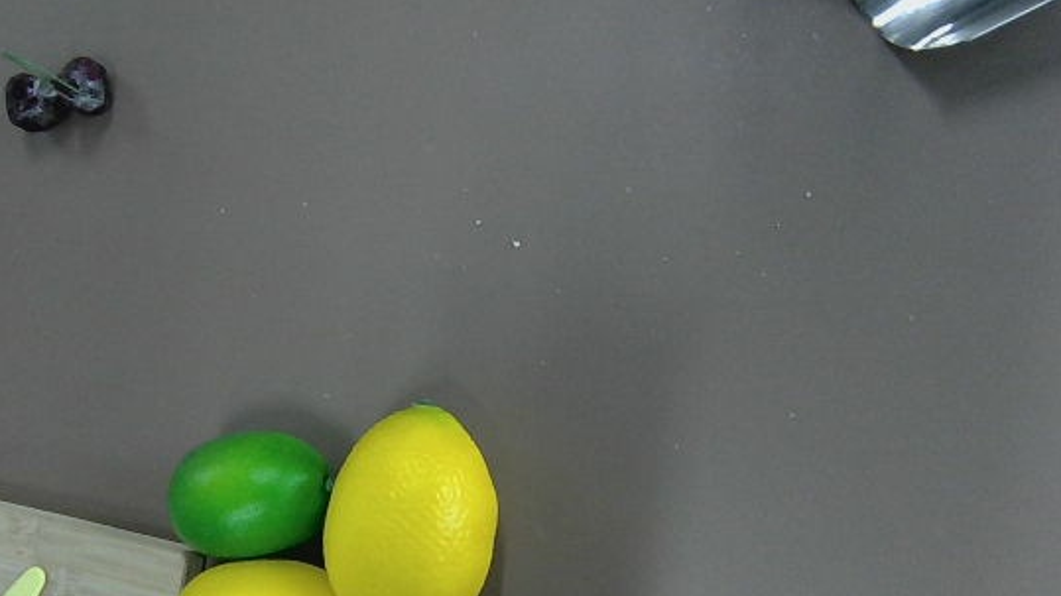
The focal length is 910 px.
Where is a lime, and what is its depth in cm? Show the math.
Pixel: (249, 494)
Endpoints: (248, 431), (248, 557)
Apparent span = 557 − 431 = 126 px
Actual span ≈ 5.1 cm
Distance = focal length × actual span ÷ apparent span = 910 × 5.1 ÷ 126 = 36.8 cm
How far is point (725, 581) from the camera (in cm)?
36.2
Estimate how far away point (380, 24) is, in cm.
40.8
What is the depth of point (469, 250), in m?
0.39
